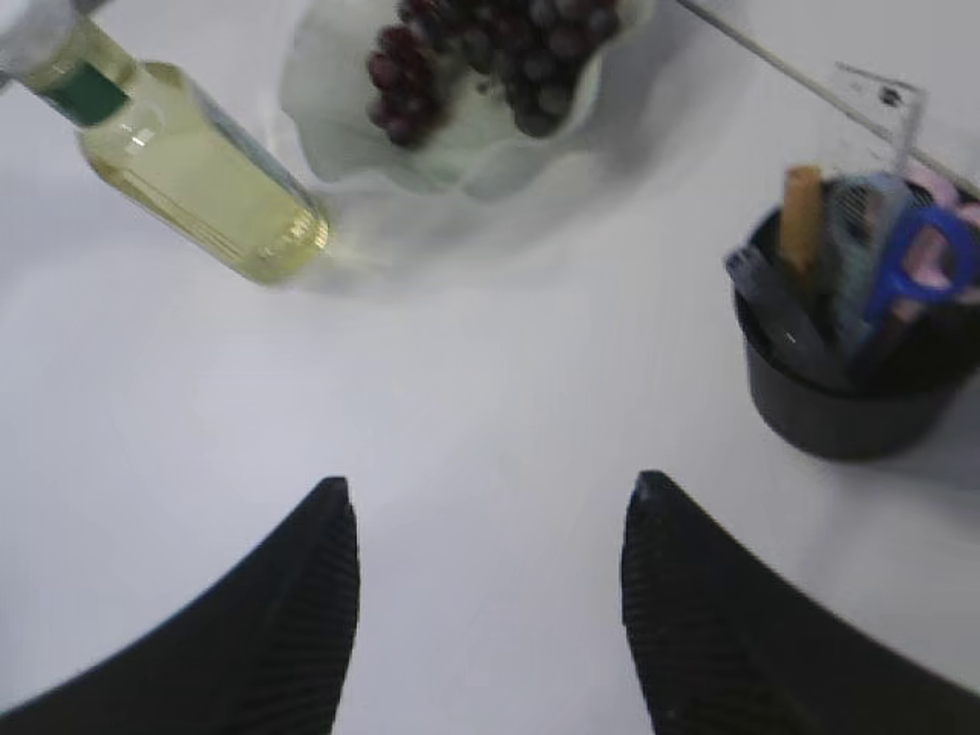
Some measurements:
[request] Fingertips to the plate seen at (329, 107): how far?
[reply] 0.395 m.
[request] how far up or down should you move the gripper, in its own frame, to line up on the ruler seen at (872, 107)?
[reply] Up 0.042 m.
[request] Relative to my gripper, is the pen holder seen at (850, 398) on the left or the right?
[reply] Right.
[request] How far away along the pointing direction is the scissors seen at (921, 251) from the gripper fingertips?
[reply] 0.127 m.
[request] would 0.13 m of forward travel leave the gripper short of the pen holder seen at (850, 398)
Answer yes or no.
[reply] No.
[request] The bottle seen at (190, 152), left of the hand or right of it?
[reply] Left.
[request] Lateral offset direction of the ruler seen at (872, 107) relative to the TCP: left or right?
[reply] Right.
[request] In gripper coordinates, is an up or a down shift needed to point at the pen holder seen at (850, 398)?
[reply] Down.
